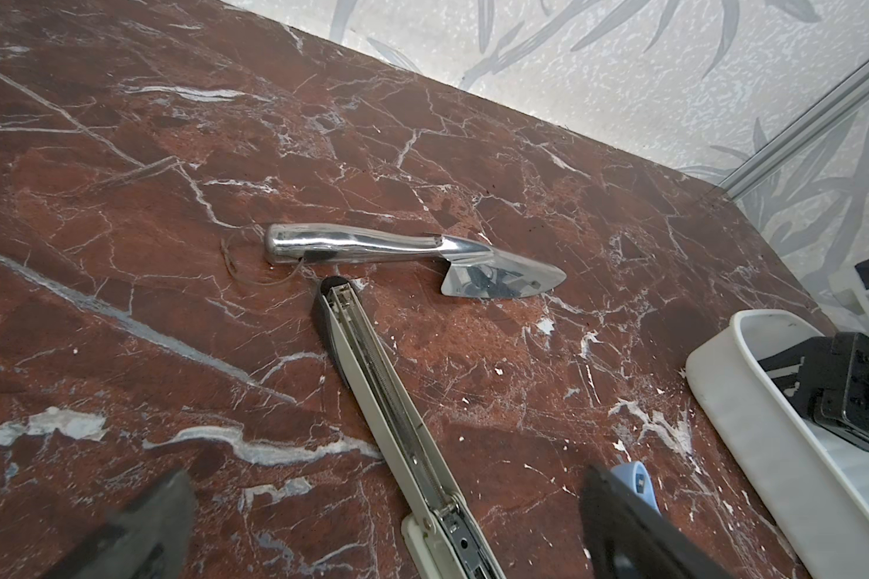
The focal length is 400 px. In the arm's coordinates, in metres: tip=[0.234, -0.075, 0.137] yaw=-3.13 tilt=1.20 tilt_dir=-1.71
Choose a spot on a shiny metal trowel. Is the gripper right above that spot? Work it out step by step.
Shiny metal trowel: pixel (489, 272)
Spot straight below the gripper: (278, 561)
Gap right in the picture ≈ 0.145 m
Gap up in the picture ≈ 0.192 m
Picture right, in the arm's axes = (cos(yaw), sin(yaw)) = (cos(-3.13), sin(-3.13)) = (-1.000, -0.012)
Picture up, in the arm's axes = (-sin(yaw), cos(yaw)) = (0.012, -1.000)
Move = gap right × picture right + gap up × picture up = 0.145 × (-1.000, -0.012) + 0.192 × (0.012, -1.000) = (-0.143, -0.194) m
New position = tip + move = (0.234, -0.075) + (-0.143, -0.194) = (0.091, -0.269) m
Distance to move = √((-0.143)² + (-0.194)²) = 0.241 m
Lined up (within 0.02 m)? 0.241 ≥ 0.02, so no
